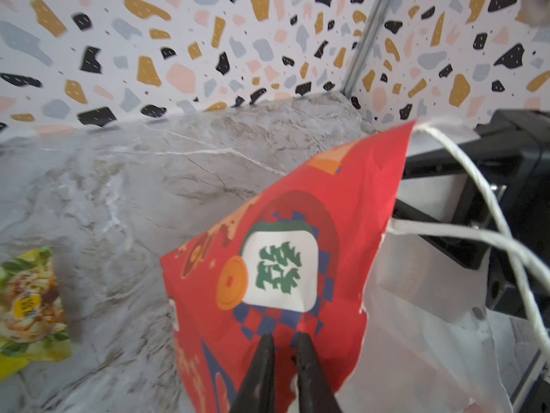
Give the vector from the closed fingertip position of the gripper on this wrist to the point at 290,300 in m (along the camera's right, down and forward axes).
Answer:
(0.003, -0.016, 0.010)

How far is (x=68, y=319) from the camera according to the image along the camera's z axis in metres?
0.294

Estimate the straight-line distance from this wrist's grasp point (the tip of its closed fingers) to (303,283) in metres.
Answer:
0.026

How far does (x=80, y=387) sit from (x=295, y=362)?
0.312m

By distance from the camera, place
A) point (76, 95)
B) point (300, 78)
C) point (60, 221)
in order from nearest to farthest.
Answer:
point (60, 221)
point (76, 95)
point (300, 78)

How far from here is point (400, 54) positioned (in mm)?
602

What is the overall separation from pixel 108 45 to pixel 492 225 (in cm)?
55.3

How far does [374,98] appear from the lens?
0.698 metres

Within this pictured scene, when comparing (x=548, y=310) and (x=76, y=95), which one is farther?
(x=76, y=95)

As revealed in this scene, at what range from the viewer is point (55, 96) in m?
0.426

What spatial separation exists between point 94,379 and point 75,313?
8.0 cm

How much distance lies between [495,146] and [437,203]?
3.8cm

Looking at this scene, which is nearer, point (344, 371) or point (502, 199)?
point (344, 371)

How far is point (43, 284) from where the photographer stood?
0.919 feet

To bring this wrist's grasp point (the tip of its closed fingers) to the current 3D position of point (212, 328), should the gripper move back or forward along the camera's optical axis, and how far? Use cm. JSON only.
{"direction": "forward", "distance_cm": 3.9}

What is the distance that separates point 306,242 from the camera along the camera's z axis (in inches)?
4.14

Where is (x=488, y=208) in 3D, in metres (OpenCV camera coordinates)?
(0.102, 0.001, 0.105)

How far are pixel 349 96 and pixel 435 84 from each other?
0.262 meters

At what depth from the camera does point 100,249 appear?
346mm

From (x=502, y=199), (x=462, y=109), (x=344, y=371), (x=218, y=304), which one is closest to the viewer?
(x=344, y=371)

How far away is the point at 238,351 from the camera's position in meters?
0.110

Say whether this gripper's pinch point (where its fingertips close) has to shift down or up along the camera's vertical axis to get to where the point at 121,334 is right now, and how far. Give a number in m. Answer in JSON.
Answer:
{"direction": "down", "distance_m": 0.095}

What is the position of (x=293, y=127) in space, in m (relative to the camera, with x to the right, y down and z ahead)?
(0.047, -0.181, 0.579)

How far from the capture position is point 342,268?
89 millimetres

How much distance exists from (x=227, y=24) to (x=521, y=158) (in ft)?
1.748

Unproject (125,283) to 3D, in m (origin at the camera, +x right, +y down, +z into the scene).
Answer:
(-0.204, 0.100, 0.326)

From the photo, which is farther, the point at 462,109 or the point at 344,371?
the point at 462,109
